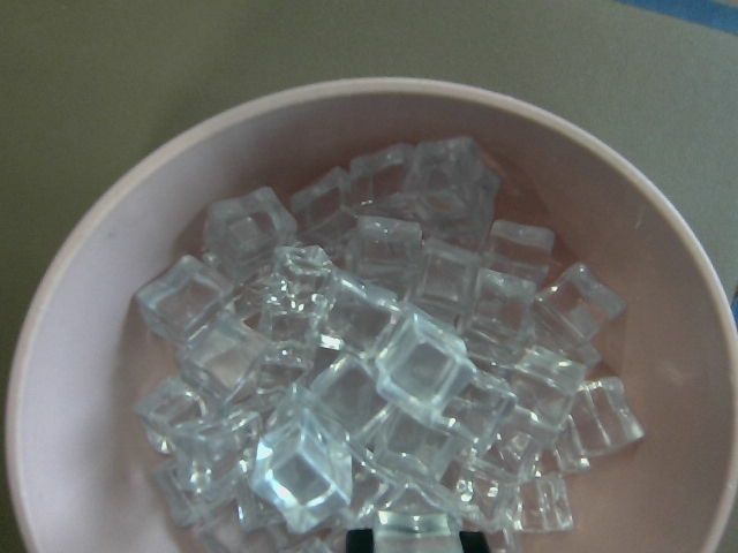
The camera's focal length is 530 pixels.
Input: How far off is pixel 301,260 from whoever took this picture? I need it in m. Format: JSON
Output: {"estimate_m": 0.184}
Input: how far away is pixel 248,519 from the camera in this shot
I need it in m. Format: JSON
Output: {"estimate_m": 0.190}
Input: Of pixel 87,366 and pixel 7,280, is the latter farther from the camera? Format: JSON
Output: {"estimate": true}
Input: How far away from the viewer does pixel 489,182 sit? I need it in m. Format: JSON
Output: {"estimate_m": 0.171}
